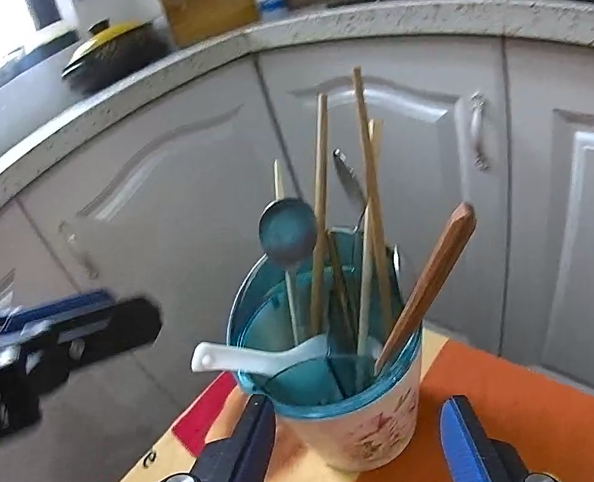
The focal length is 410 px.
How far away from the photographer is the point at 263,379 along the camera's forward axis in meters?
0.236

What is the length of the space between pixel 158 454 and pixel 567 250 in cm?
56.1

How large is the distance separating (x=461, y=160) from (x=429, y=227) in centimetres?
15.4

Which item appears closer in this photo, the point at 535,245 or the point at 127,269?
the point at 535,245

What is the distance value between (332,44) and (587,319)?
1.869ft

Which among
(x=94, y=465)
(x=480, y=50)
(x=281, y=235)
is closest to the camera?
(x=281, y=235)

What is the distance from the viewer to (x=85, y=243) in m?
0.575

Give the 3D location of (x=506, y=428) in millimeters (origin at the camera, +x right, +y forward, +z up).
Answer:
(155, 253, -138)

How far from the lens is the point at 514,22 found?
13.51 inches

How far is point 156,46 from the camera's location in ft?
2.830

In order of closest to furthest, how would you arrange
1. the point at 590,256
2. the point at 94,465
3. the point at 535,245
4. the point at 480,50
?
the point at 480,50 < the point at 590,256 < the point at 535,245 < the point at 94,465

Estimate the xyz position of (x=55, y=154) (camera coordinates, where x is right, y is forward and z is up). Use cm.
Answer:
(-33.8, 49.2, 13.1)

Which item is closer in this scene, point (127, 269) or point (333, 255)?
point (333, 255)

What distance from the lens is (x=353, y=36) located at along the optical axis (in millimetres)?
507

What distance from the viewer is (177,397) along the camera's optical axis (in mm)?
764

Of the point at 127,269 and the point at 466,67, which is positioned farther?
the point at 127,269

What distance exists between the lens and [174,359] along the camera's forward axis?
29.23 inches

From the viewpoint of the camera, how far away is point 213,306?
78.6cm

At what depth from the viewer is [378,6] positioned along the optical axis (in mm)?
454

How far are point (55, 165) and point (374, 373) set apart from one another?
522mm

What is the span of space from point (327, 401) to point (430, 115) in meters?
0.424

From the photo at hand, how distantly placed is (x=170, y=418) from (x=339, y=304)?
0.645 meters

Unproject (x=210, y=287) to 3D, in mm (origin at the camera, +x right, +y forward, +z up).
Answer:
(-167, 770, -85)
